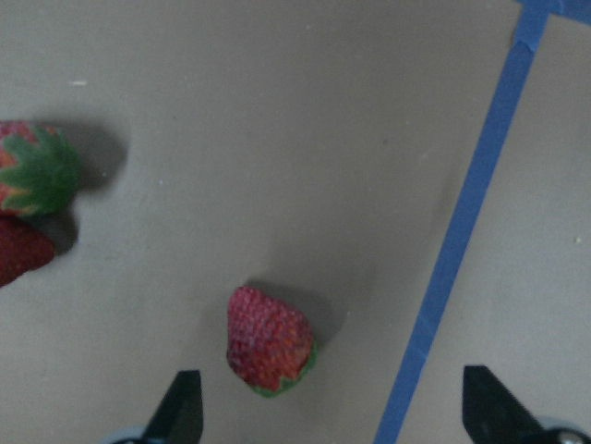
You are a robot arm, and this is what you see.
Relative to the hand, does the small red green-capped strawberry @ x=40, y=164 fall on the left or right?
Left.
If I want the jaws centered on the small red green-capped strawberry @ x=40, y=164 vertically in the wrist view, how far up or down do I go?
0.079m up.
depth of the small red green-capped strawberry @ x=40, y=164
0.131m.
